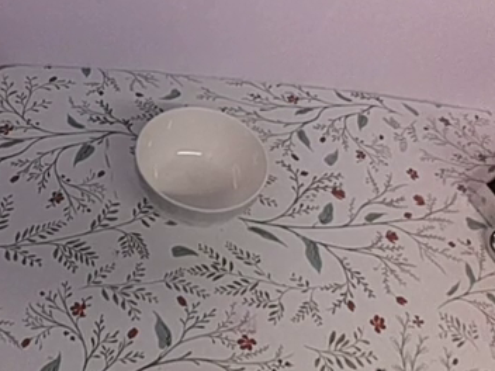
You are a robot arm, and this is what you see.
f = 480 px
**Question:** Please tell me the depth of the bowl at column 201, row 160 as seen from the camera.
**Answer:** I'd say 45.4 centimeters.

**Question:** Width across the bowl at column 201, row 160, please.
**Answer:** 11.4 centimeters, roughly.

